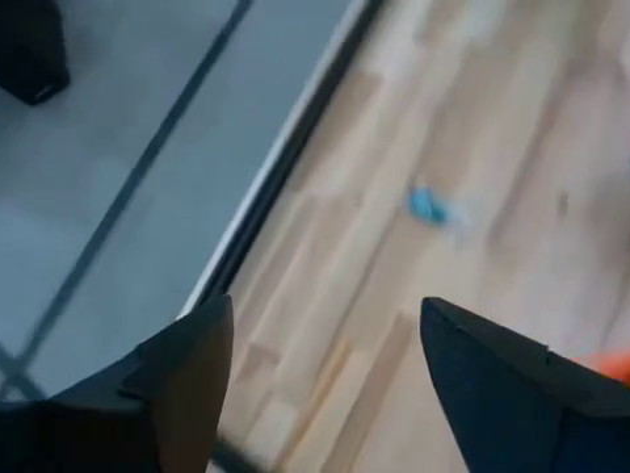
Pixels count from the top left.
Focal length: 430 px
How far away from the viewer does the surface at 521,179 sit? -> 436 mm
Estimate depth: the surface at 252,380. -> 449 mm
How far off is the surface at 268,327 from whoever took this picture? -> 462 mm
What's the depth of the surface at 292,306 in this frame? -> 462 mm
